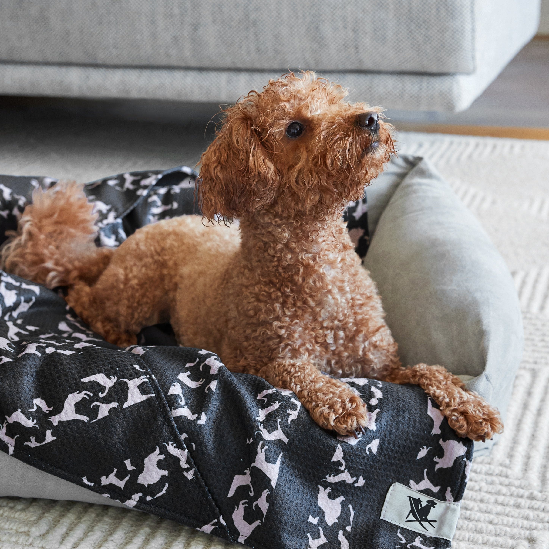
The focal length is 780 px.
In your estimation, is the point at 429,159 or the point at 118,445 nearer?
the point at 118,445

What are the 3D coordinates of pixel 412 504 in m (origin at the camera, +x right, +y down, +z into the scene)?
(0.17, 0.28, 0.97)

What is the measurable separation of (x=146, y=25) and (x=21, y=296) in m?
1.02

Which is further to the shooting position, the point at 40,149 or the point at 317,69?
the point at 40,149

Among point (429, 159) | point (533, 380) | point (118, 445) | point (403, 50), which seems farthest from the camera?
point (429, 159)

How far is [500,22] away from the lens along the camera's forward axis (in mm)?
2252

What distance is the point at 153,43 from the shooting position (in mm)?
2130

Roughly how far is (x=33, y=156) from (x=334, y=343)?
1620 millimetres

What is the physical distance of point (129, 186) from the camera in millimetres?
1696

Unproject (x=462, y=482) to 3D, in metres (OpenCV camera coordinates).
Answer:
(0.23, 0.26, 0.96)

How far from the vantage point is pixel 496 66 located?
7.51 ft

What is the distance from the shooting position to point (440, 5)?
6.24ft

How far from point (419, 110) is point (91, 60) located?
92cm

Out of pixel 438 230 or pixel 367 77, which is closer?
pixel 438 230

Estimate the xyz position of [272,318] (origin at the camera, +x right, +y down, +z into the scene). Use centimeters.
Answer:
(0, 6, 109)

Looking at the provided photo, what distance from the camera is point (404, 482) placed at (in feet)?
3.20

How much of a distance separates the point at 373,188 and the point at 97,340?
2.16 ft

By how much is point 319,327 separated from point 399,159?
0.71 m

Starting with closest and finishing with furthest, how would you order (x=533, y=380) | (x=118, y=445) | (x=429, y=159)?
(x=118, y=445) → (x=533, y=380) → (x=429, y=159)

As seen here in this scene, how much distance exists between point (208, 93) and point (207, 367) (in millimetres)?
1288

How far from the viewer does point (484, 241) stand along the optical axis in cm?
135

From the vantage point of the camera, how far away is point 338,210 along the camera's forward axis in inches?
41.2

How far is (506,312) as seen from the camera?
115 centimetres
